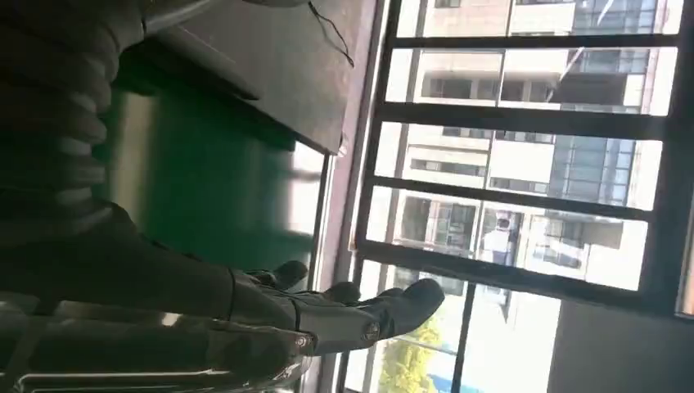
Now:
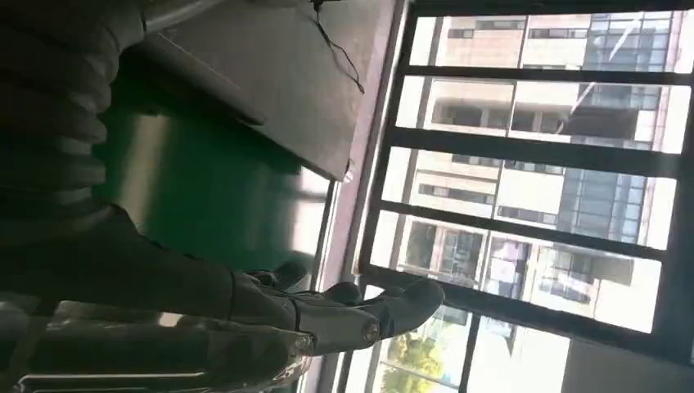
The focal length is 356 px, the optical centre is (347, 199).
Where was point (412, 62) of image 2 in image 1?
[400, 34]
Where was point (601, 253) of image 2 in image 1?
[591, 218]
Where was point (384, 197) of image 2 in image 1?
[377, 173]
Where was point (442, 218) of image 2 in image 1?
[435, 191]
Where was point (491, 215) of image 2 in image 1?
[483, 186]
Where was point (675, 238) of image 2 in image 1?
[661, 200]
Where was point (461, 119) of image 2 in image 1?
[451, 91]
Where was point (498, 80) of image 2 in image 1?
[487, 50]
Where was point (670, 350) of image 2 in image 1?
[657, 306]
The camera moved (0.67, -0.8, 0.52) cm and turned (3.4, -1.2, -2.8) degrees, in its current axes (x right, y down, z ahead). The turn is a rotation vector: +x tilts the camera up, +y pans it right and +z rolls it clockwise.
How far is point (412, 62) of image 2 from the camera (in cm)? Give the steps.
Match in image 1: (400, 34)
Lens distortion: small
Without the rotation = (400, 34) rotated by (-3.4, 1.2, 2.8) degrees = (414, 61)
Parallax in x = 414 - 412 = 2 px, too small to triangulate
Depth by eye ≈ 233.8 cm
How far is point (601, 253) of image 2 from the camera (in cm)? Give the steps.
Match in image 1: (591, 218)
Lens distortion: small
Without the rotation = (591, 218) rotated by (-3.4, 1.2, 2.8) degrees = (602, 252)
Parallax in x = 602 - 601 = 1 px, too small to triangulate
Depth by eye ≈ 180.4 cm
